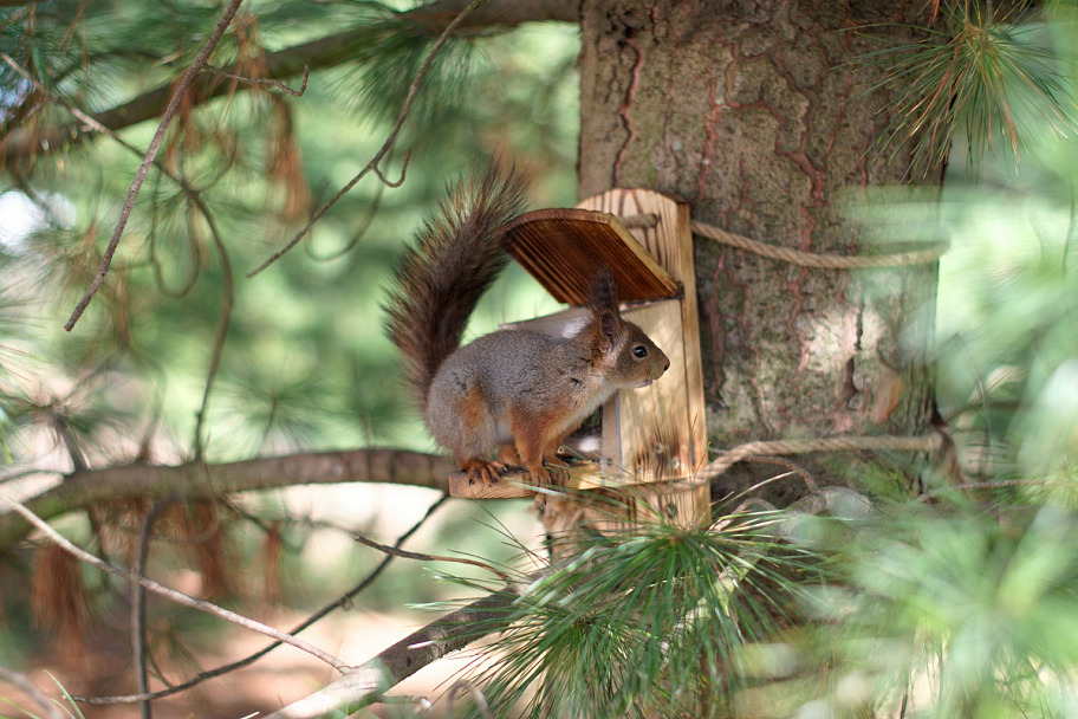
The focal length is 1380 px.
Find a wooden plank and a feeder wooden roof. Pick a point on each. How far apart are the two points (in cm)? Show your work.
Wooden plank: pixel (681, 270), depth ≈ 101.0 cm
Feeder wooden roof: pixel (585, 253), depth ≈ 102.0 cm
Difference in the image plane ≈ 7.1 cm
Depth difference = 102.0 − 101.0 = 1.0 cm
Total distance = √(difference in the image plane² + depth difference²) = √(7.1² + 1.0²) = 7.2 cm
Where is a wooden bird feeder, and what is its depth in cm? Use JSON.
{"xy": [650, 305], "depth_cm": 104.6}
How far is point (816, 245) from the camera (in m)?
1.026
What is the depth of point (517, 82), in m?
1.528
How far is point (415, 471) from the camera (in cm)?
118.4
